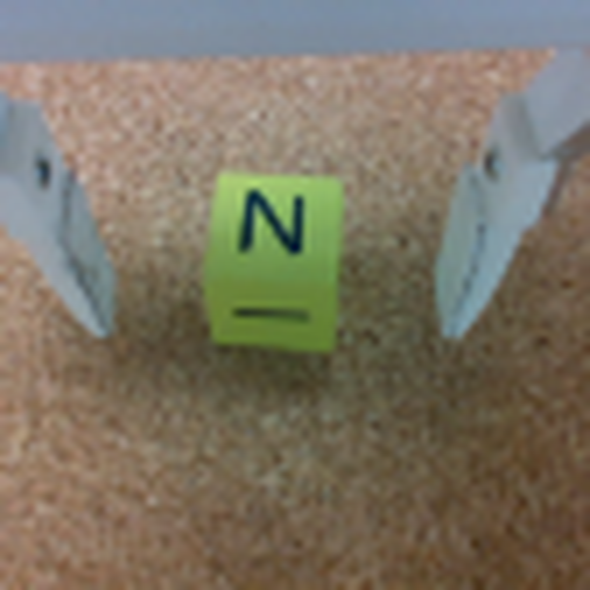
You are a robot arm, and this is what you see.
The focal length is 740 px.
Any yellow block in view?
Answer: yes
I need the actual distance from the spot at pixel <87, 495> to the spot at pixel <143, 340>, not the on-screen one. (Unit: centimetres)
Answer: 4.5 centimetres
